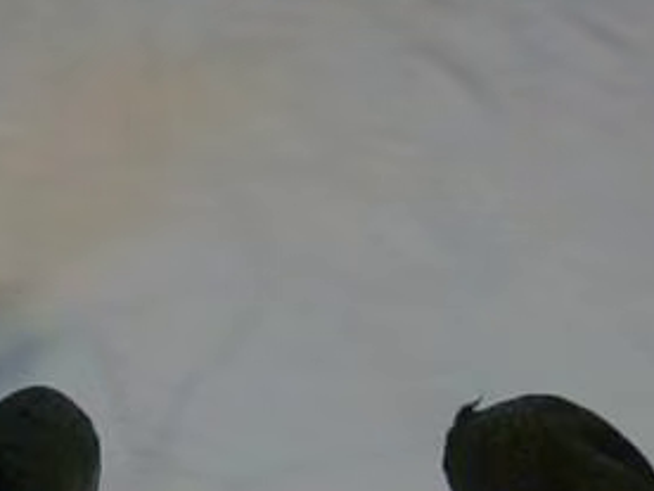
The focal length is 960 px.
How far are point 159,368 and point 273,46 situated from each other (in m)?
0.30

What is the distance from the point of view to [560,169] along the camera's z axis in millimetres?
516

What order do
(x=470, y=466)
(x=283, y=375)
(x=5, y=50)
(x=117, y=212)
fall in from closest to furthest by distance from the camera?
(x=470, y=466), (x=283, y=375), (x=117, y=212), (x=5, y=50)

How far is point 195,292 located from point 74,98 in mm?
197

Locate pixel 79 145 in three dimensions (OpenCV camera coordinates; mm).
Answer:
(-132, -52, 505)

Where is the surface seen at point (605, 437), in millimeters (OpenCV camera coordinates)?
(25, 18, 89)

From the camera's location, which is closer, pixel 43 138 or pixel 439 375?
pixel 439 375

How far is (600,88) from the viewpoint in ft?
1.95

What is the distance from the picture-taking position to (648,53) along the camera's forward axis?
636mm

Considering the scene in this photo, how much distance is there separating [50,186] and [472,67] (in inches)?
10.75

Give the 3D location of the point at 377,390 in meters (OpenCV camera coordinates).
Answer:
(0.019, 0.056, 0.368)

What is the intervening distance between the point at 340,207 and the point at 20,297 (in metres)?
0.16

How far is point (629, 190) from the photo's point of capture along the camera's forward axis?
19.77 inches

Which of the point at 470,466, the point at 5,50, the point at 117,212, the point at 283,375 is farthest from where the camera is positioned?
the point at 5,50

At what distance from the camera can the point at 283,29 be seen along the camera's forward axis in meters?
0.64

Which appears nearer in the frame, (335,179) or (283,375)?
(283,375)

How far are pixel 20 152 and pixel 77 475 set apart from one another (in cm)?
44.0

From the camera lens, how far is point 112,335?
380 millimetres

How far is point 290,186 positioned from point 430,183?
0.229ft

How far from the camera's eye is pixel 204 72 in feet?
1.91

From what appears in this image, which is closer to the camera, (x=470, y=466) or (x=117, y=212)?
(x=470, y=466)

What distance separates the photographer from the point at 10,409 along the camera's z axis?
9.0 centimetres

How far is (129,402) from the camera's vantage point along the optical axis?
0.35 metres
